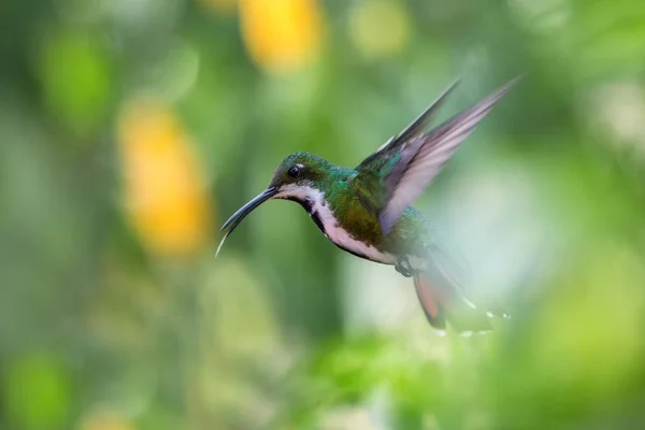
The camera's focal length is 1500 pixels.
Judging by eye, the hummingbird @ [388, 209] is 17.4 inches from the camera.
